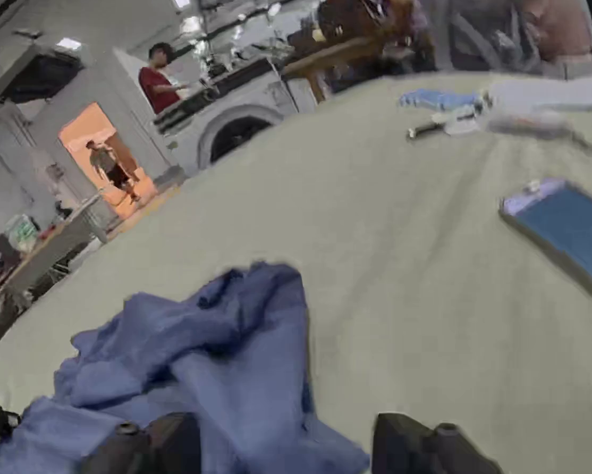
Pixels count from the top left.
Input: What's the depth to the spot at pixel <377, 61>?
Output: approximately 1.316 metres
Input: For this image, determine the depth of the spot at pixel <375, 237>.
Output: approximately 0.243 metres
Input: By what amount is the spot at pixel <300, 235> deeper than the spot at pixel <517, 241>?
Output: approximately 0.132 metres
Input: Depth reading at the spot at pixel <66, 59>?
Output: approximately 3.978 metres
Input: Depth reading at the spot at pixel <391, 49>?
Output: approximately 1.189 metres
Input: In this picture, how far from the camera is the spot at pixel <64, 139>?
Output: approximately 4.858 metres
Input: How far would I have to move to get from the spot at pixel <300, 235> to the spot at pixel <66, 59> in a straight line?
Output: approximately 6.582 metres
Input: What distance is there between the spot at pixel <375, 237> and the spot at pixel <391, 49>?
Output: approximately 1.338 metres
